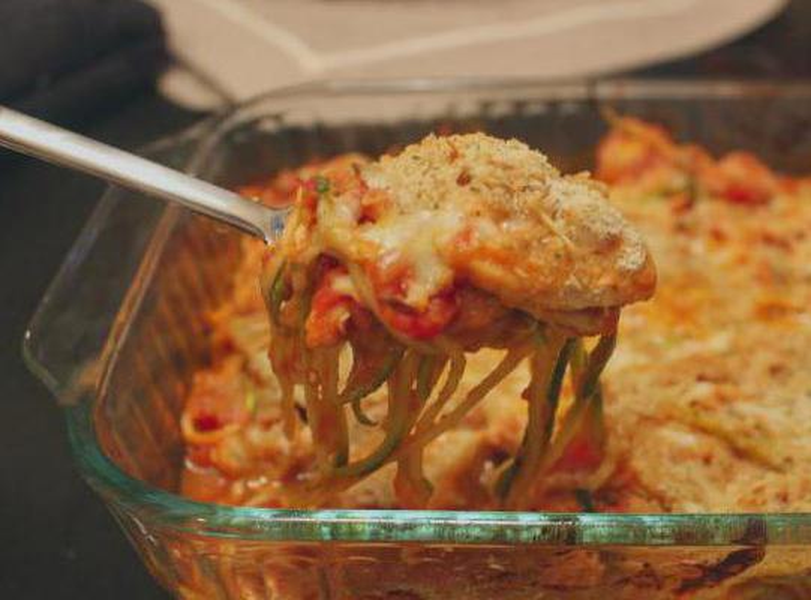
### How much distance separates the camera from the glass dish handle at pixel 98,281 (millimeters)? Reply in plain English.
The depth is 481 millimeters.

